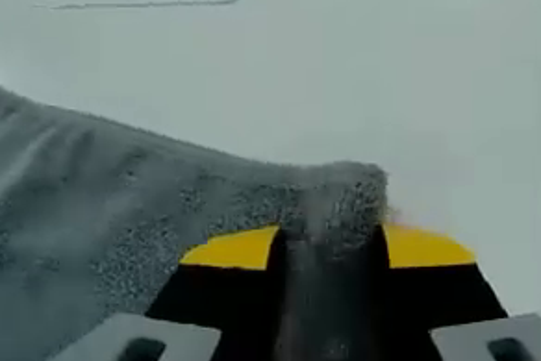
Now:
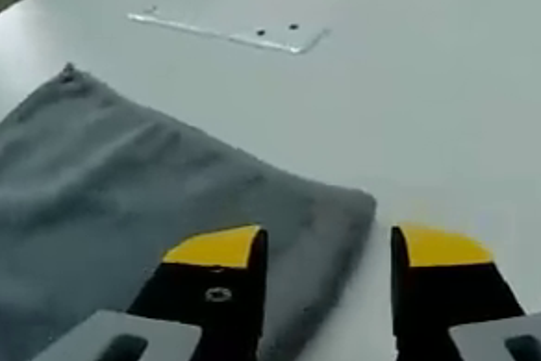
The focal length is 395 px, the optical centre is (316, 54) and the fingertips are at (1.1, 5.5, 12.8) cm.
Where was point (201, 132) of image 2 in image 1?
[118, 124]
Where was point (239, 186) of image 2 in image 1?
[176, 192]
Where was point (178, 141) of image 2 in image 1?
[91, 144]
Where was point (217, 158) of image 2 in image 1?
[142, 157]
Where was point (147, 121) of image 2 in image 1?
[53, 124]
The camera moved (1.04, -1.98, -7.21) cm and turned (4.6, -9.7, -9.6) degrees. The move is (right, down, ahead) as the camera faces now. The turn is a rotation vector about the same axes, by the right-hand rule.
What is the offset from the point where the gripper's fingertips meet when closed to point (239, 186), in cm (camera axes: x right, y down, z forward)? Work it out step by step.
Match in image 1: (176, 192)
Lens distortion: too large to triangulate
Depth by eye: about 23.7 cm
Right of the camera: about -4.9 cm
Down from the camera: about 8.4 cm
From the fingertips = (right, down, depth) - fingertips = (-4.9, 8.4, 23.7) - (1.1, 5.5, 12.8) = (-6.0, 2.9, 10.9) cm
Would closing now pinch that exact spot? no
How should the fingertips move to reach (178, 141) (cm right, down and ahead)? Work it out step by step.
Match in image 1: (91, 144)
Lens distortion: too large to triangulate
Depth by eye: about 27.6 cm
Right of the camera: about -10.2 cm
Down from the camera: about 6.5 cm
From the fingertips = (right, down, depth) - fingertips = (-10.2, 6.5, 27.6) - (1.1, 5.5, 12.8) = (-11.3, 1.0, 14.8) cm
Would closing now pinch that exact spot? no
